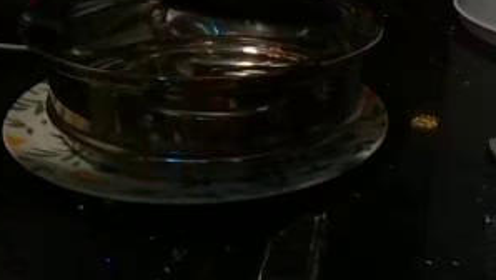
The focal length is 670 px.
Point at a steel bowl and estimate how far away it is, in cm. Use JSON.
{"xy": [233, 100], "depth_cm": 27.9}
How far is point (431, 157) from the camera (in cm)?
33.9
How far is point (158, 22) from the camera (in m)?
0.37
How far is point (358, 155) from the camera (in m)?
0.32
